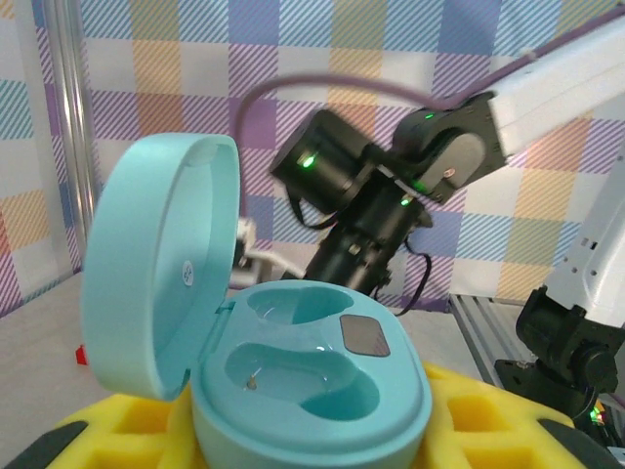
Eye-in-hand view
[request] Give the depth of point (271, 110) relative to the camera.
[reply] 27.0 inches
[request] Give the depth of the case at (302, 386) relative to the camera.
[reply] 2.6 inches
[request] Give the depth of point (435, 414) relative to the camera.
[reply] 2.5 inches
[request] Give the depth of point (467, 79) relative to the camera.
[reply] 24.9 inches
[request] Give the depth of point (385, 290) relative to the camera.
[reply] 29.9 inches
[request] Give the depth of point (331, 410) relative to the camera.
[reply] 2.6 inches
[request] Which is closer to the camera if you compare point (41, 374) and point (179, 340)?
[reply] point (179, 340)
